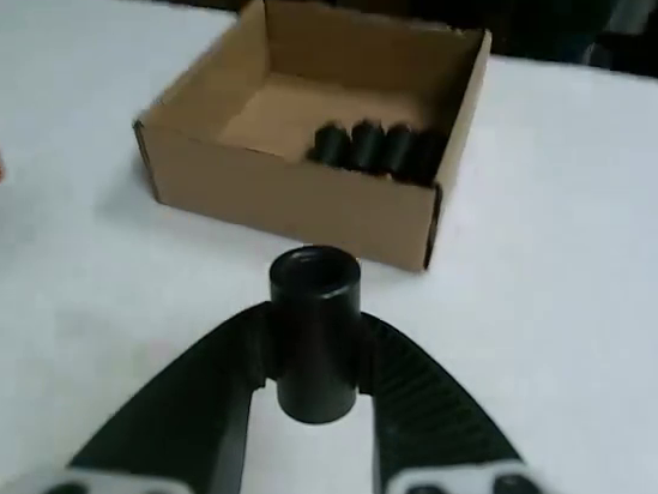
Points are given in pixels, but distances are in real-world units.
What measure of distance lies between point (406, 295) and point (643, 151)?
8.37 inches

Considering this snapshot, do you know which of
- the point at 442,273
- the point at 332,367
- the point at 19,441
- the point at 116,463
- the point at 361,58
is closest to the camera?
the point at 116,463

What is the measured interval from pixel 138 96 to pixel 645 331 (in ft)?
1.17

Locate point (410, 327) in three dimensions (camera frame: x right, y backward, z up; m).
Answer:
(0.040, -0.264, -0.040)

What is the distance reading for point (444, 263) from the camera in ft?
0.96

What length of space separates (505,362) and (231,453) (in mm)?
184

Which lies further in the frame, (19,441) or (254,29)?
(254,29)

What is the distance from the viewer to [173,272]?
0.929ft

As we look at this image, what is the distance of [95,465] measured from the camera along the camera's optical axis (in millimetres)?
82

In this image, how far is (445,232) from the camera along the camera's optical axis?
31.0cm

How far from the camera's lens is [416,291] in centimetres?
27.9

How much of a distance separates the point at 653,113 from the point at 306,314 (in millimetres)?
387

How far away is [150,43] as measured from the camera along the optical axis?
45.1cm

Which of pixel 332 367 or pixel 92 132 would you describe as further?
pixel 92 132

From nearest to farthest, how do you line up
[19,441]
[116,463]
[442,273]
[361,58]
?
[116,463] → [19,441] → [442,273] → [361,58]

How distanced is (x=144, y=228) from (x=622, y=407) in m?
0.26

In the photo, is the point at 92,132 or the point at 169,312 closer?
the point at 169,312

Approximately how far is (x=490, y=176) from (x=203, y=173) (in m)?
0.18

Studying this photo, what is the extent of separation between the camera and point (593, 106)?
1.323 feet

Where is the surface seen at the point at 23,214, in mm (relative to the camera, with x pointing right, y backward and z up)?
(-175, -312, 19)

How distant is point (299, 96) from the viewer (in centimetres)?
41.0

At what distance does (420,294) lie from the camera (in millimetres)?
278

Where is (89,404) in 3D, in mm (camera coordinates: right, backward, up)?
(-103, -235, -68)
